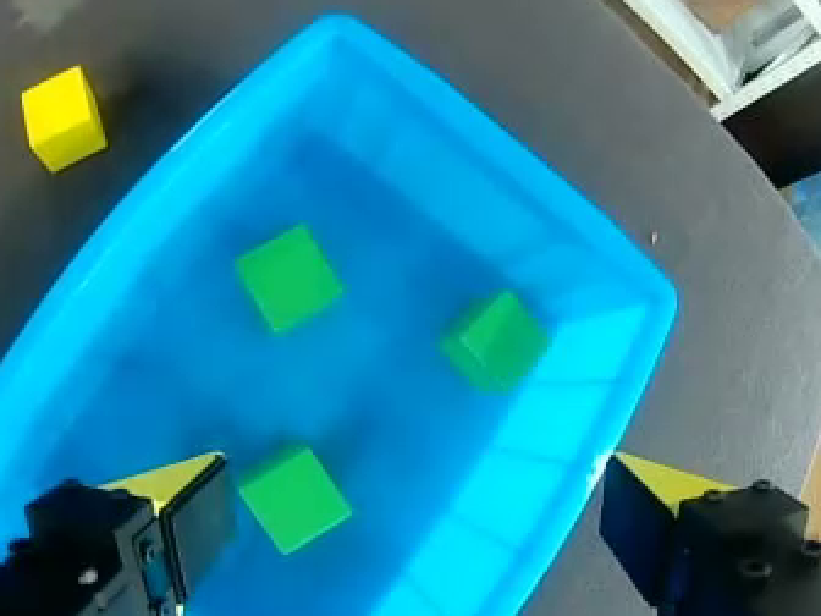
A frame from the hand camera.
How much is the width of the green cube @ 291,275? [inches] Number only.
1.1
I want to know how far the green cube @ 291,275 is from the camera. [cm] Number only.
17.4
